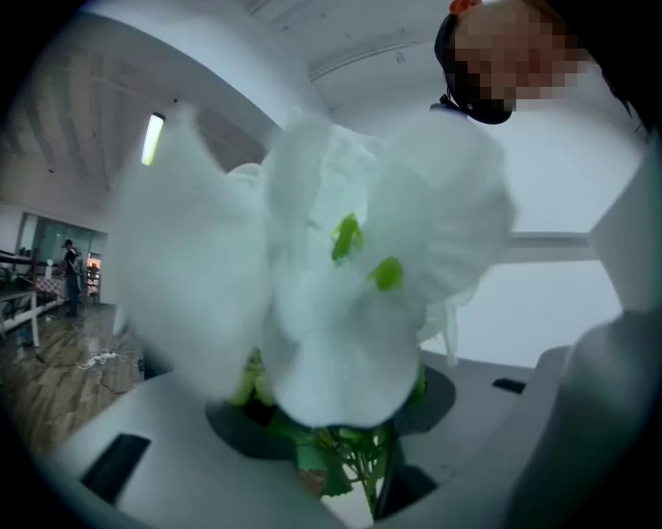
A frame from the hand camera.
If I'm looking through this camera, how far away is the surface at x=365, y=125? 1.091 metres
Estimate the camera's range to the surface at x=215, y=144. 1.577 metres
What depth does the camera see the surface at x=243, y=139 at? 1.602 metres
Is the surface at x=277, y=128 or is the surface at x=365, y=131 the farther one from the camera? the surface at x=365, y=131
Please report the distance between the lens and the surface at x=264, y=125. 0.730 metres
